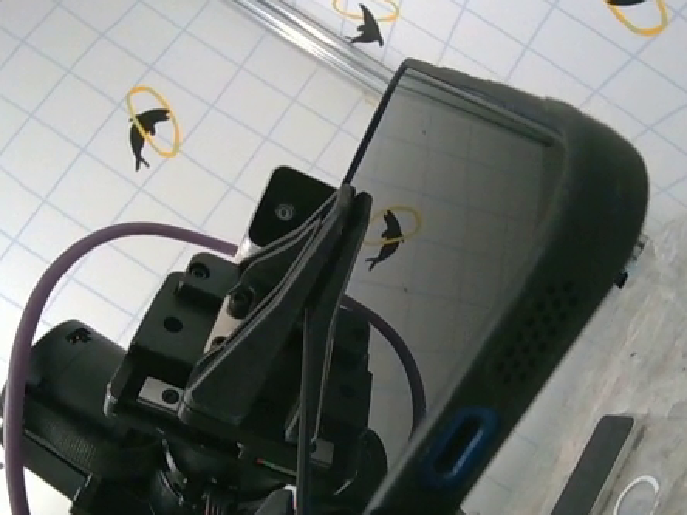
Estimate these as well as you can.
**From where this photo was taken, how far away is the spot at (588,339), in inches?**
31.3 in

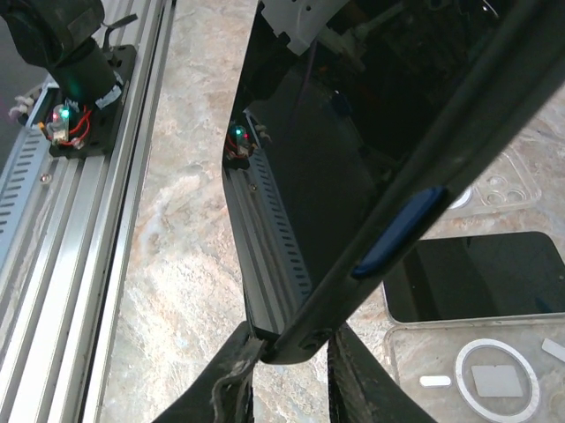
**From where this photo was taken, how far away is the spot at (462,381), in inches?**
9.5 in

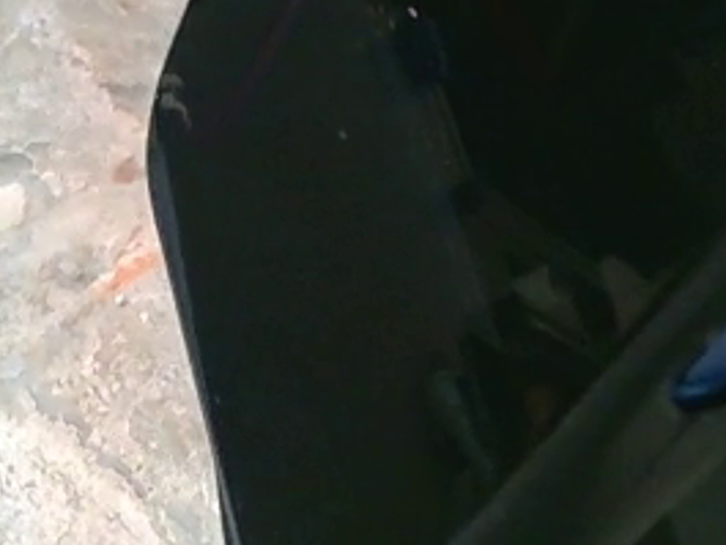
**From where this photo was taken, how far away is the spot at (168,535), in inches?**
12.2 in

